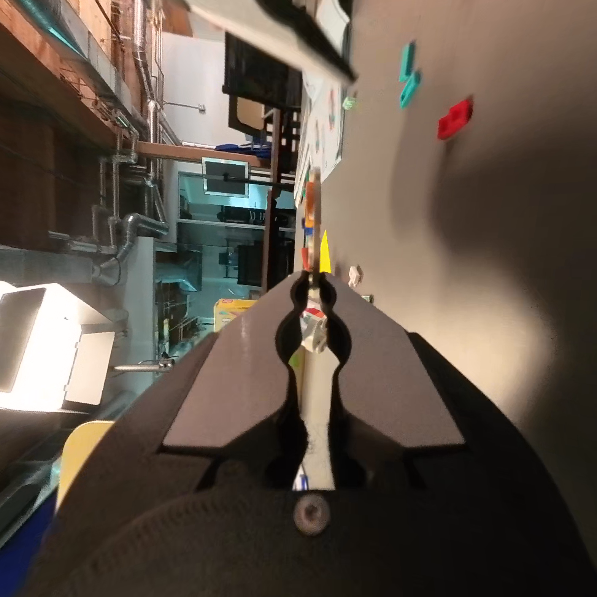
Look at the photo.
nearer item, the spot at (54, 266) vs the spot at (127, 111): the spot at (54, 266)
depth reading for the spot at (505, 81): 0.3 feet
range to the spot at (106, 10): 15.2 feet
the spot at (262, 382) or the spot at (261, 106) in front: the spot at (262, 382)
